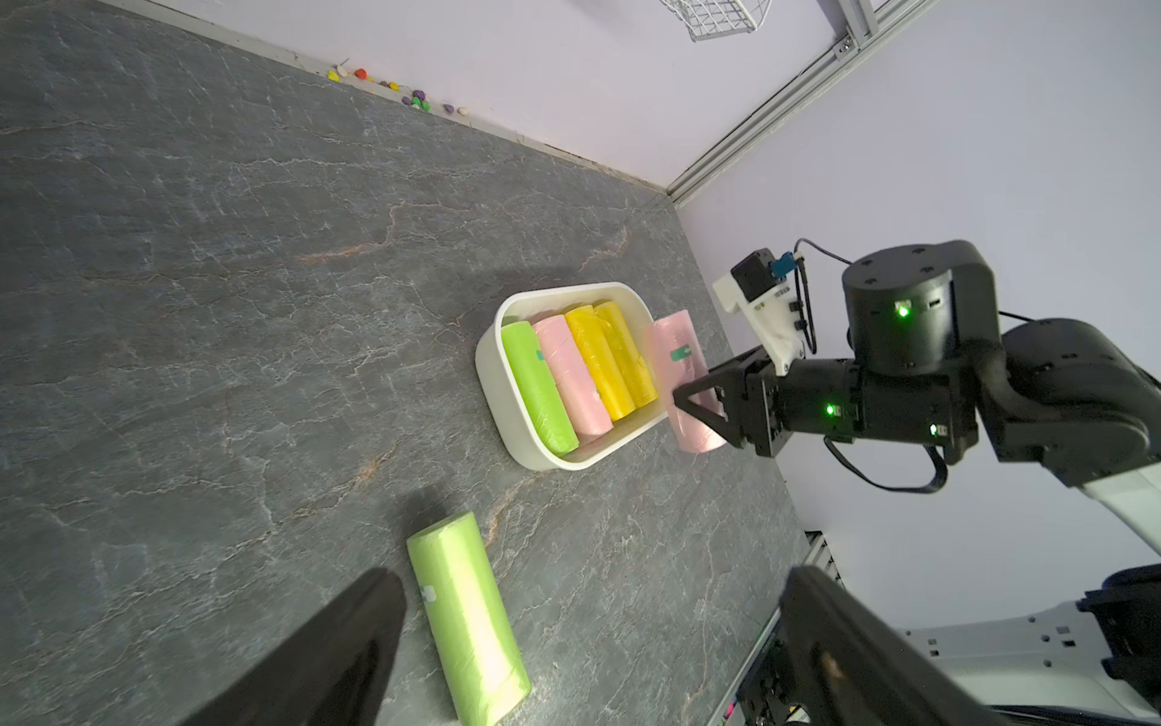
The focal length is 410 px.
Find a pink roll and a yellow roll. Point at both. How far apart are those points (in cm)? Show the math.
Pink roll: pixel (586, 412), depth ≈ 40.8 cm
Yellow roll: pixel (586, 326), depth ≈ 44.4 cm
Difference across the image ≈ 8.3 cm
Depth difference = 44.4 - 40.8 = 3.6 cm
Straight-line distance = sqrt(difference across the image^2 + depth difference^2) = sqrt(8.3^2 + 3.6^2) = 9.0 cm
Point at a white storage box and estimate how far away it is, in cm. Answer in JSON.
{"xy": [530, 306], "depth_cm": 39.7}
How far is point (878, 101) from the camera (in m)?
0.674
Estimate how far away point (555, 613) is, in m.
0.368
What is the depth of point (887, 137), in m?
0.671
